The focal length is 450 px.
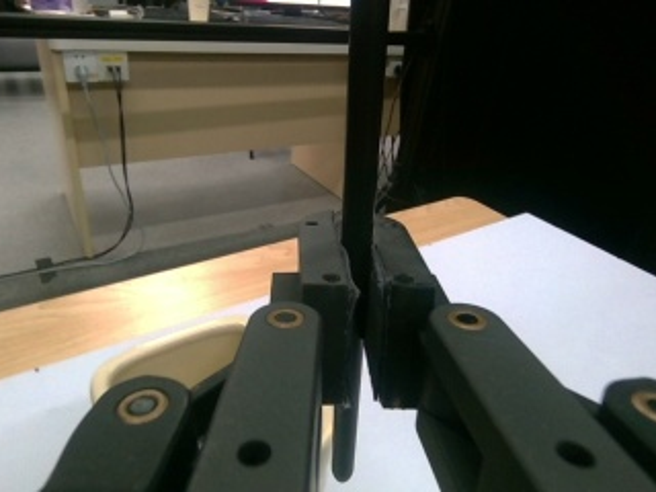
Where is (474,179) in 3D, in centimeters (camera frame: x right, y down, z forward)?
(44.7, -20.4, 138.6)

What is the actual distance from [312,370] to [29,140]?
9.371 ft

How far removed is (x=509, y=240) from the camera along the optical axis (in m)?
0.550

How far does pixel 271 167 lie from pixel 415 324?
2.368m

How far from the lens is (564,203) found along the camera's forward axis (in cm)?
113.5

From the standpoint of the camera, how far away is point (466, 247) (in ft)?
1.719

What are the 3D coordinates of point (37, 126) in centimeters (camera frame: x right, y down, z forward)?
(-172.1, -71.3, 251.5)

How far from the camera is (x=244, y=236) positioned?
1.776 metres

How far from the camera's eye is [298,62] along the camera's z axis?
5.210 feet

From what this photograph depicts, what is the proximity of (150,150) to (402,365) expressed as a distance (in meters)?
1.547

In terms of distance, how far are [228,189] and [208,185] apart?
0.102 meters

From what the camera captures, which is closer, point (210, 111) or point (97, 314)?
point (97, 314)

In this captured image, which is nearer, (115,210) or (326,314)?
(326,314)

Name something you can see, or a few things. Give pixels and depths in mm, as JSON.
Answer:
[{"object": "cup", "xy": [177, 361], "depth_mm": 201}, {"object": "rod", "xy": [363, 154], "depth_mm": 90}]

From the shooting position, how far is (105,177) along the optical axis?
2.052m

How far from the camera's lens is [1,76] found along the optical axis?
3344 millimetres

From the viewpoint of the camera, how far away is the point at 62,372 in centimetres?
29.8

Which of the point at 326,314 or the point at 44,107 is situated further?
the point at 44,107
